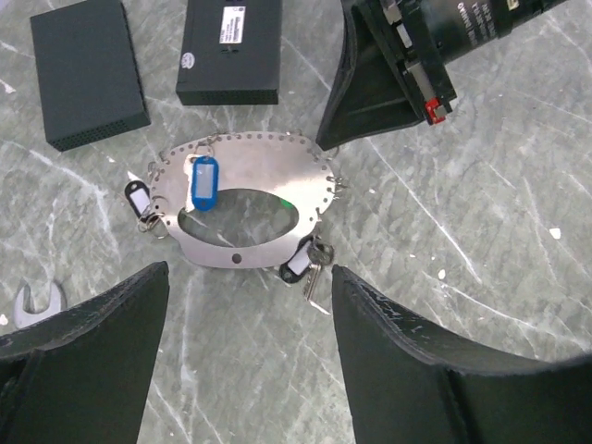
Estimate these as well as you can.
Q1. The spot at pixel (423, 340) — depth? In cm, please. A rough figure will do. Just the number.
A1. 8

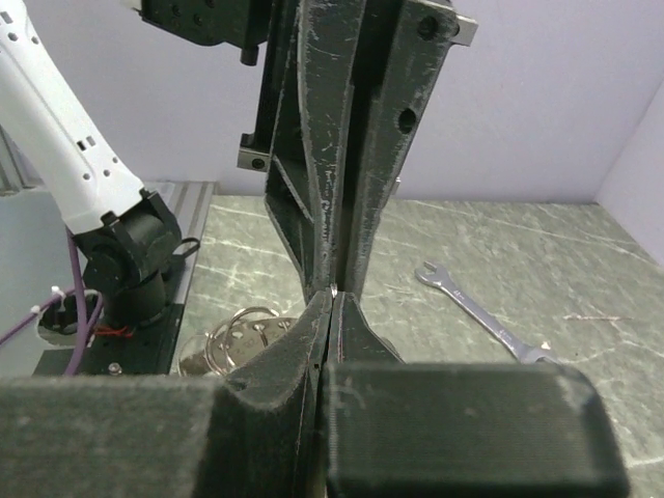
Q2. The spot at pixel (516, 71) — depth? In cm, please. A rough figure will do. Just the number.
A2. 68

